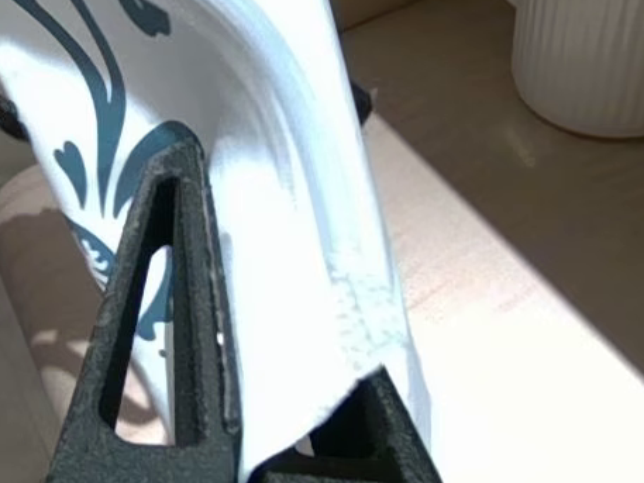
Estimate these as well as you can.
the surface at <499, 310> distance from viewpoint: 15.8 in
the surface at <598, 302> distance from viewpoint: 15.8 in
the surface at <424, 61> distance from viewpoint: 20.1 in
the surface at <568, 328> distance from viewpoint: 15.5 in
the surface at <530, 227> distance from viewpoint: 16.9 in
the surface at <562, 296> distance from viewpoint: 15.9 in
